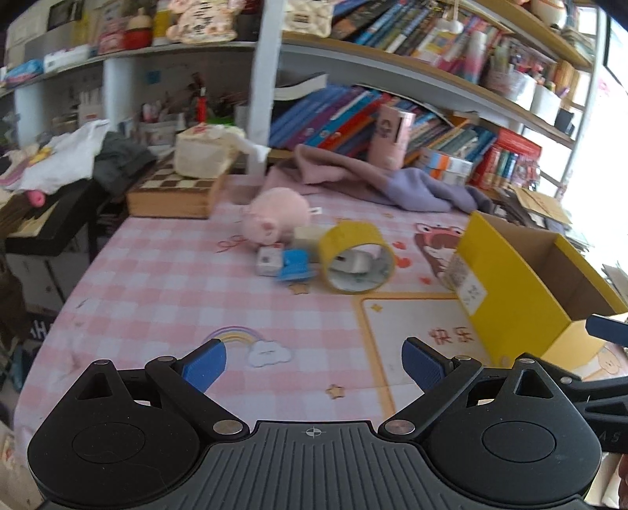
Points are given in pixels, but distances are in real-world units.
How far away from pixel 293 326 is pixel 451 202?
0.541m

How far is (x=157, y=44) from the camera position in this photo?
446 millimetres

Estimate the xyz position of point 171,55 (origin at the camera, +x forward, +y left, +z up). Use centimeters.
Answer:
(64.0, 44.4, 66.5)

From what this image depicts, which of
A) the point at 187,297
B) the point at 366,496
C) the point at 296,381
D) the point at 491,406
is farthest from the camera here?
the point at 187,297

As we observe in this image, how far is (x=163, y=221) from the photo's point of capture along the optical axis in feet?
1.417

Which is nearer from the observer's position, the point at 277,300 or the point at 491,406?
the point at 491,406

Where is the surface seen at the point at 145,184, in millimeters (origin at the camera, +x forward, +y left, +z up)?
(426, 290, 149)

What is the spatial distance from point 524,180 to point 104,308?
103.2 cm

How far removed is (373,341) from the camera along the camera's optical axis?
311 mm

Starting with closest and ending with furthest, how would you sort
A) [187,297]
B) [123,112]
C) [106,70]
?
[187,297]
[106,70]
[123,112]

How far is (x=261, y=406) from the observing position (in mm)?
233

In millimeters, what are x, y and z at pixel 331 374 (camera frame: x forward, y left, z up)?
(271, -15, -100)

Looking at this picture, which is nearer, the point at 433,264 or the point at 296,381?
the point at 296,381

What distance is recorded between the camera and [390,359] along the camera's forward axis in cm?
29.5

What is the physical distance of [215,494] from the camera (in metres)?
0.039

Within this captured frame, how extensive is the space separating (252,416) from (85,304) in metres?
0.243

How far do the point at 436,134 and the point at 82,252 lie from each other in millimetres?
1165

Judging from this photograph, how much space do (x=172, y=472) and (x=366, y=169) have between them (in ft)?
1.958

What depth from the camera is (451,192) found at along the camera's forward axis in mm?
634

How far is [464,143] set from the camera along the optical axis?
698 mm

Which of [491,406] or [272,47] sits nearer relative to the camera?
[491,406]

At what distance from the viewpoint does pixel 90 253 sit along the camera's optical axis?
22.81 inches

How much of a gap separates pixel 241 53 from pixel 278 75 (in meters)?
0.139
